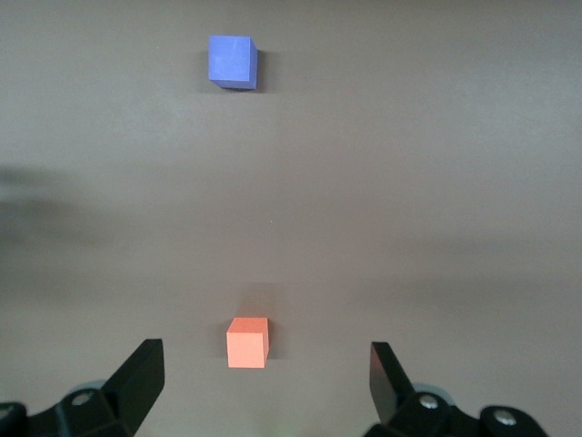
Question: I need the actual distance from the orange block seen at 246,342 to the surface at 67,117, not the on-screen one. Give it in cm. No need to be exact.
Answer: 48

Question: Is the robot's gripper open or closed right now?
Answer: The gripper is open, with its two fingers spread apart.

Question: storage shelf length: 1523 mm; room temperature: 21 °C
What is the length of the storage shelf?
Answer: 1523 mm

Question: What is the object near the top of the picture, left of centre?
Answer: It is a blue block.

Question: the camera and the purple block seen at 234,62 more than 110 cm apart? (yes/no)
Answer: no

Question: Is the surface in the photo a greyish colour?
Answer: Yes, the surface looks grey.

